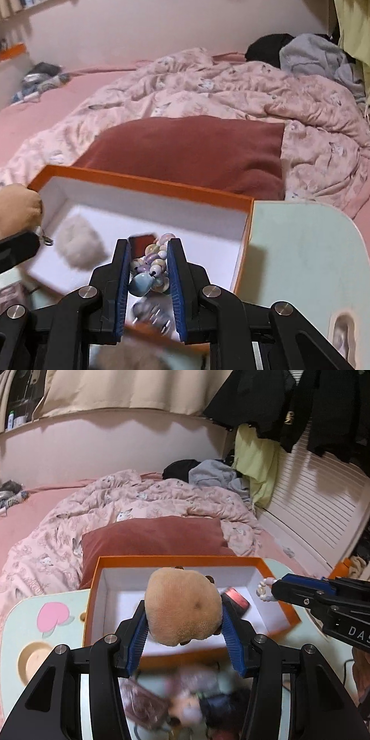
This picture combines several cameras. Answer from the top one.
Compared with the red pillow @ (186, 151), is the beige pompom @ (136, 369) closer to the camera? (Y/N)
Y
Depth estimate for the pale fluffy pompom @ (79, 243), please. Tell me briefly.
Approximately 0.220 m.
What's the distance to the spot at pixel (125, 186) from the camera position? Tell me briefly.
Approximately 0.242 m.
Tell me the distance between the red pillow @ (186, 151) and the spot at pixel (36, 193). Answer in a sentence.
They're about 0.241 m apart.
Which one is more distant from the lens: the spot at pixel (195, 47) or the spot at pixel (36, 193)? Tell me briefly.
the spot at pixel (195, 47)
